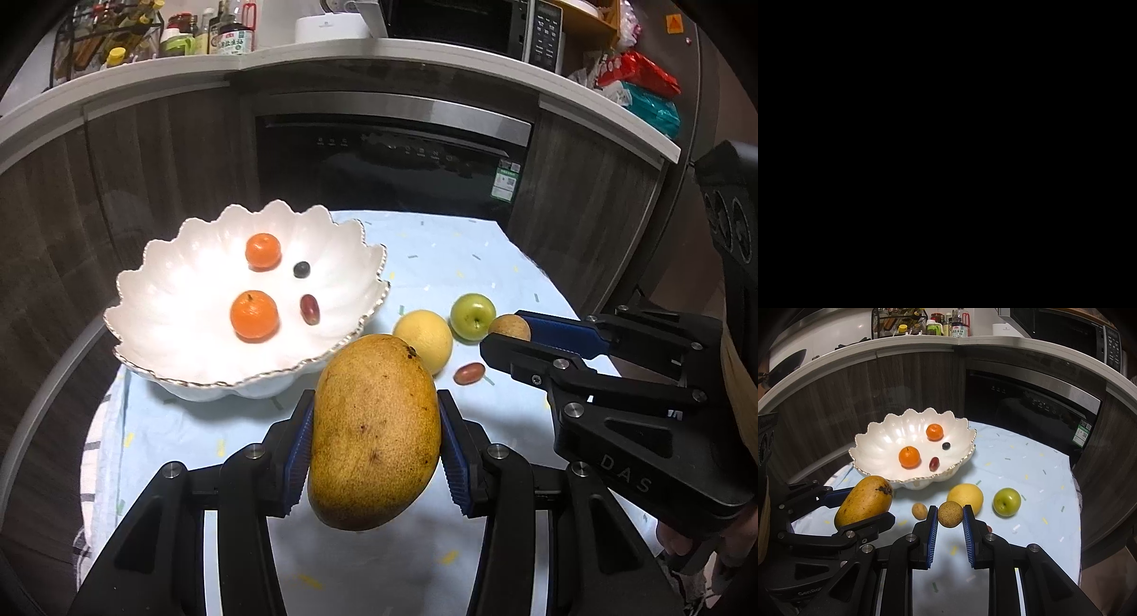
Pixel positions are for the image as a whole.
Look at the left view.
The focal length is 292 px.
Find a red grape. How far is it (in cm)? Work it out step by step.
Position in the image: (310, 308)
Edges: (308, 294), (311, 325)
Size in pixels = √((311 - 308)² + (325 - 294)²) = 31 px
True size ≈ 3.1 cm
Distance from the camera = focal length × true size / size in pixels = 292 × 3.1 / 31 = 29.2 cm
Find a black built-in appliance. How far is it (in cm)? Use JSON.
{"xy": [393, 160], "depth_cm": 52.2}
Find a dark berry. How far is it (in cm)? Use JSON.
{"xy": [302, 268], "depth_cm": 32.8}
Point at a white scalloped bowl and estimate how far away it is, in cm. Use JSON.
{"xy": [188, 294], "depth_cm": 28.8}
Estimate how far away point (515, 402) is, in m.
0.238
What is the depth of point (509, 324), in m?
0.137
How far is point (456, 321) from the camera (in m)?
0.278
